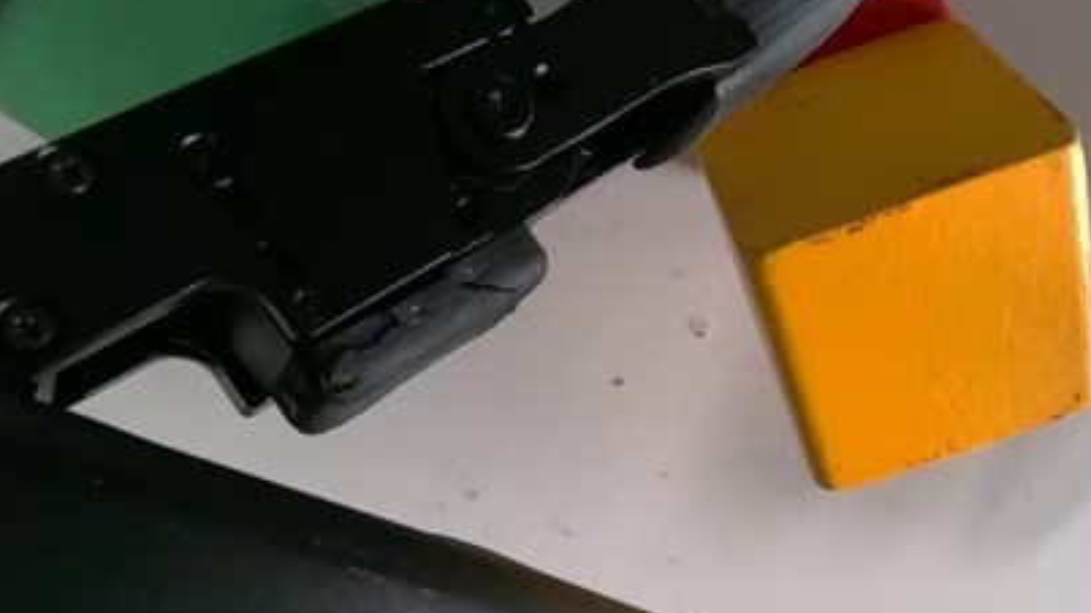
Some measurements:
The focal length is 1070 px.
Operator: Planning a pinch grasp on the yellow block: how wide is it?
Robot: 4 cm
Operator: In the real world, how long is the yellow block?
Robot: 6 cm
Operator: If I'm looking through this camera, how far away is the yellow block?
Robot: 14 cm
